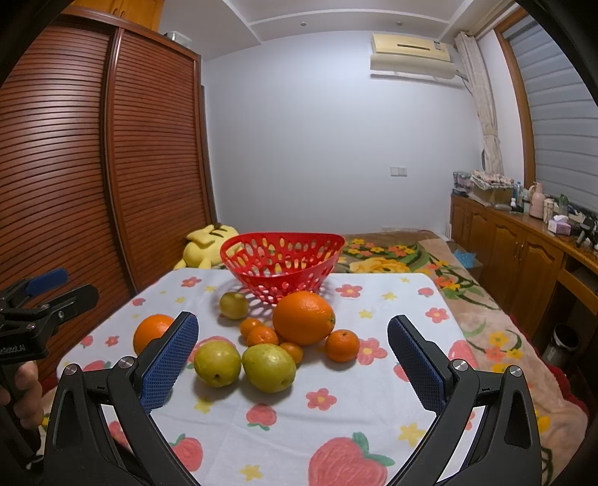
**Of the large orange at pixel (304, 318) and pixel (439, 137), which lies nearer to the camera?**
large orange at pixel (304, 318)

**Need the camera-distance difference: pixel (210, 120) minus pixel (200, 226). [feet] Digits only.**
2.5

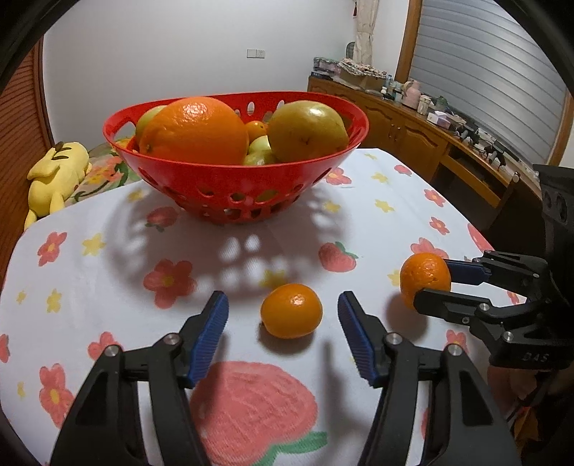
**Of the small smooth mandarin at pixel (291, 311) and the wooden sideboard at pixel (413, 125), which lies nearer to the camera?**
small smooth mandarin

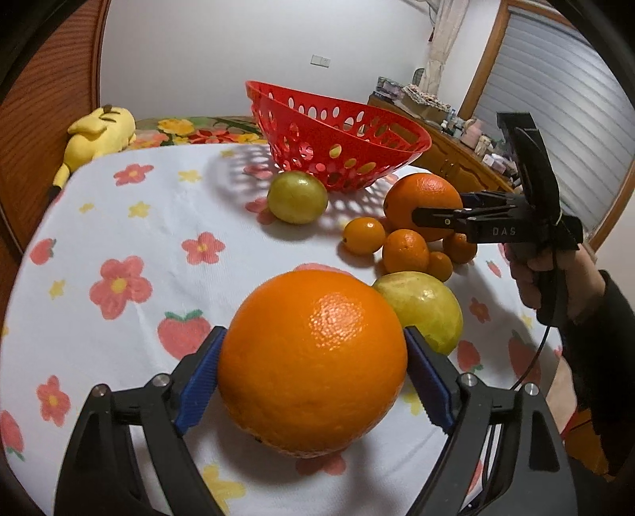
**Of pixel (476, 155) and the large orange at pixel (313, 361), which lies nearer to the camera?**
large orange at pixel (313, 361)

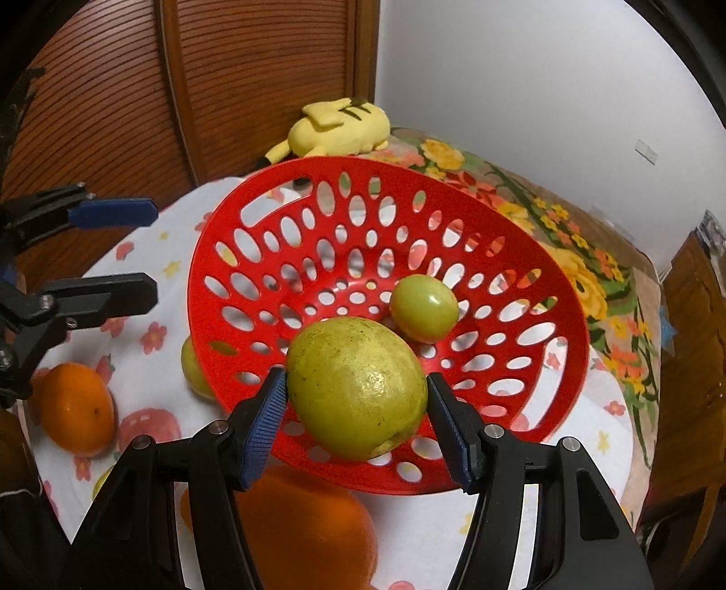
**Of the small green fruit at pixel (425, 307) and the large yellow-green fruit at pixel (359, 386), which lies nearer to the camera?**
large yellow-green fruit

